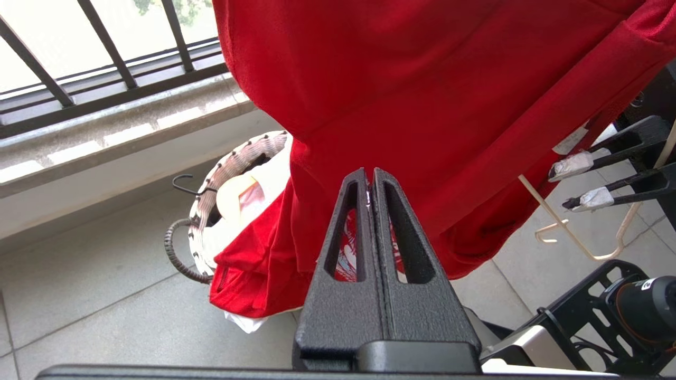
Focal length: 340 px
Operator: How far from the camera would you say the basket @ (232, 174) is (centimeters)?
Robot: ~75.4 cm
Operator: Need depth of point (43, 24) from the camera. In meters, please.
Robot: ~0.635 m
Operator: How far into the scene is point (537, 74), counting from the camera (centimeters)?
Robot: ~19.6 cm
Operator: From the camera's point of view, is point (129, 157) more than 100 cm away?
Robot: no
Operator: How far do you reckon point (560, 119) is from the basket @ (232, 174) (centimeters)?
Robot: ~66.3 cm
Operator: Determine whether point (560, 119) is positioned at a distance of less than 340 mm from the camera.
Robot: yes
